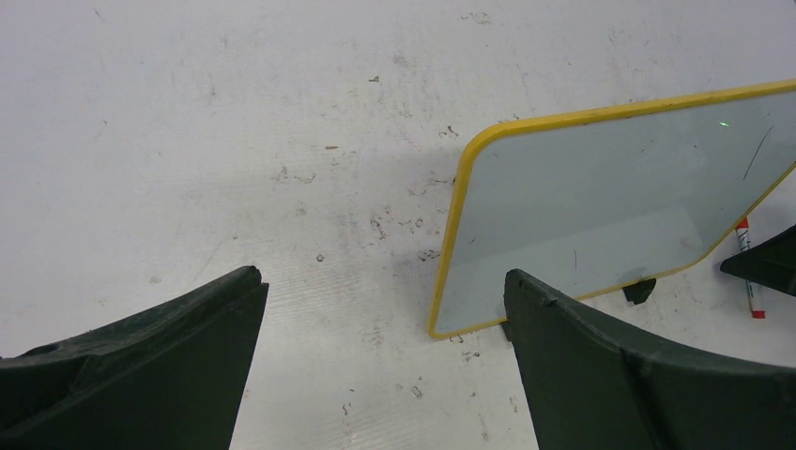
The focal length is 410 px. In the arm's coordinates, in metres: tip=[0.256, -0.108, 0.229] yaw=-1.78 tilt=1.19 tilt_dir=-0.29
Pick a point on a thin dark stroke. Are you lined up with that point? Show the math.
Thin dark stroke: at (772, 126)
Going straight down, the gripper lands at: (340, 321)
Offset right in the image ≈ 0.260 m
Offset up in the image ≈ 0.118 m
Image right, in the arm's axes = (cos(yaw), sin(yaw)) = (cos(-1.78), sin(-1.78)) = (-0.208, -0.978)
Image up, in the arm's axes = (-sin(yaw), cos(yaw)) = (0.978, -0.208)
Move = offset right · image right + offset up · image up = 0.260 · (-0.208, -0.978) + 0.118 · (0.978, -0.208) = (0.061, -0.279) m
Target = tip + move = (0.256, -0.108) + (0.061, -0.279) = (0.317, -0.387) m
Distance to move = √(0.061² + (-0.279)²) = 0.286 m
Lined up (within 0.02 m)? 0.286 ≥ 0.02, so no
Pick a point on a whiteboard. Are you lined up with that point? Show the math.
Whiteboard: at (604, 194)
Going straight down, the gripper lands at: (340, 321)
Offset right in the image ≈ 0.154 m
Offset up in the image ≈ 0.073 m
Image right, in the arm's axes = (cos(yaw), sin(yaw)) = (cos(-1.78), sin(-1.78)) = (-0.208, -0.978)
Image up, in the arm's axes = (-sin(yaw), cos(yaw)) = (0.978, -0.208)
Move = offset right · image right + offset up · image up = 0.154 · (-0.208, -0.978) + 0.073 · (0.978, -0.208) = (0.039, -0.166) m
Target = tip + move = (0.256, -0.108) + (0.039, -0.166) = (0.295, -0.274) m
Distance to move = √(0.039² + (-0.166)²) = 0.171 m
Lined up (within 0.02 m)? 0.171 ≥ 0.02, so no
